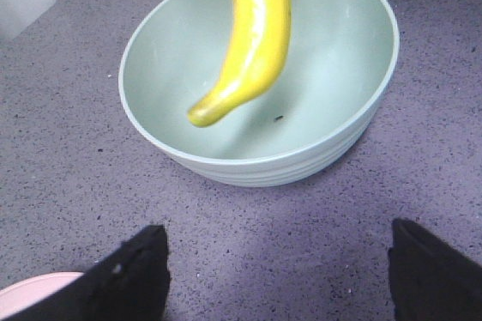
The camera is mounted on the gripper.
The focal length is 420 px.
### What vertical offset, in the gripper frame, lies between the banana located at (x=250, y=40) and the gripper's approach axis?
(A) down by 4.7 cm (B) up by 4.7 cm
(B) up by 4.7 cm

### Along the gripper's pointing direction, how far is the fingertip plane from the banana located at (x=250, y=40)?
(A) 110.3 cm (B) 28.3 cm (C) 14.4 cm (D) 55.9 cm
(C) 14.4 cm

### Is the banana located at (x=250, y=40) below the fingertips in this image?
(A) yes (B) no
(B) no

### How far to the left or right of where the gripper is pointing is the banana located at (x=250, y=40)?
Left by 1.1 cm

